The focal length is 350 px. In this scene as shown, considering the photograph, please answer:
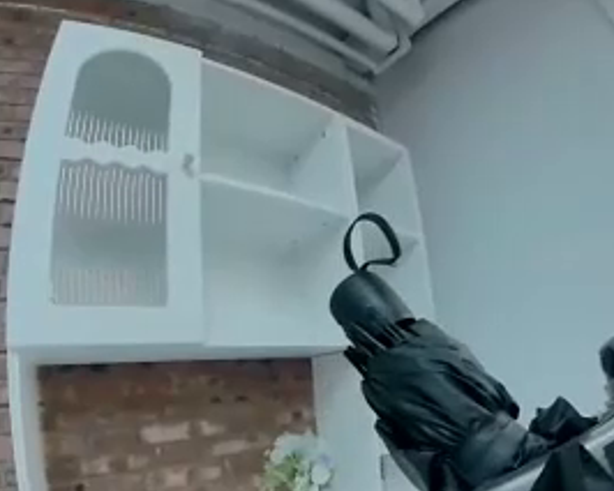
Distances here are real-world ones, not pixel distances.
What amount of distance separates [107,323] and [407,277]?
2.796ft

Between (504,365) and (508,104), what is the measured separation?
0.970m

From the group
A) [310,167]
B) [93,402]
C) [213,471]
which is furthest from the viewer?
[310,167]

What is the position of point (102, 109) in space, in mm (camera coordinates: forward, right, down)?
(589, -347, -261)

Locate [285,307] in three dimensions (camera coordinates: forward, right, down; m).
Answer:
(0.952, -0.060, 0.167)

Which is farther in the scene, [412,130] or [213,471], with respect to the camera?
[412,130]

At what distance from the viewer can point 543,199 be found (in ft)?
3.700

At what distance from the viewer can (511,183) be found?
1226 millimetres

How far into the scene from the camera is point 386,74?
5.888ft

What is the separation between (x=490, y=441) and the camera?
0.134 meters

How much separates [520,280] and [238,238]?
36.61 inches

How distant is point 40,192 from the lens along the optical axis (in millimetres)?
472

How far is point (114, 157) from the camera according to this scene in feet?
1.857

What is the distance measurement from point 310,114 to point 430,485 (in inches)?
37.76

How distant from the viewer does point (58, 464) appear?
20.93 inches

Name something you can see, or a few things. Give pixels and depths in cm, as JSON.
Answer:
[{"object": "umbrella", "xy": [428, 397], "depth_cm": 15.7}]

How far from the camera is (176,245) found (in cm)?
57.1

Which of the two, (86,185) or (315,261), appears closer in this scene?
(86,185)
